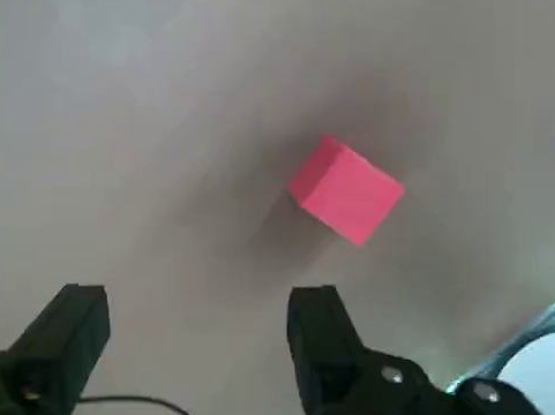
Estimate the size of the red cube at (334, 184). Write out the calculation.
True size: about 8.2 cm
Opposite edges: (303, 162), (383, 218)
Size in the image = sqrt((383 - 303)^2 + (218 - 162)^2) = 98 px
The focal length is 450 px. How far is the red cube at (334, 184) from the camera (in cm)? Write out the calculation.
Distance = focal length * true size / size in the image = 450 * 8.2 / 98 = 37.7 cm
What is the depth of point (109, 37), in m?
0.364
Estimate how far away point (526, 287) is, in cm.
44.7
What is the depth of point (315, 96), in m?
0.387
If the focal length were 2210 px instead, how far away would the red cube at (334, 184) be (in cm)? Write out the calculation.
Distance = focal length * true size / size in the image = 2210 * 8.2 / 98 = 184.9 cm
